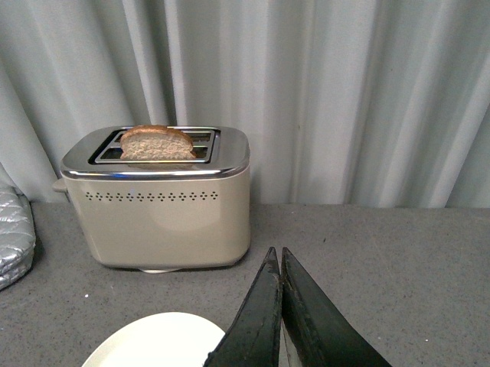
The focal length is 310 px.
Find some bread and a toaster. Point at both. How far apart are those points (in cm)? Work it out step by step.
Bread: pixel (145, 141), depth ≈ 38.4 cm
Toaster: pixel (151, 215), depth ≈ 40.2 cm
Offset in the image plane ≈ 9.5 cm
Depth offset = 40.2 - 38.4 = 1.8 cm
Distance = √(offset in the image plane² + depth offset²) = √(9.5² + 1.8²) = 9.7 cm
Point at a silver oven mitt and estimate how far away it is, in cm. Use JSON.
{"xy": [17, 237], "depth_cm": 47.3}
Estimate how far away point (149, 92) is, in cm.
51.9
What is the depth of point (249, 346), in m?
0.061
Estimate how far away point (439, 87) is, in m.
0.519
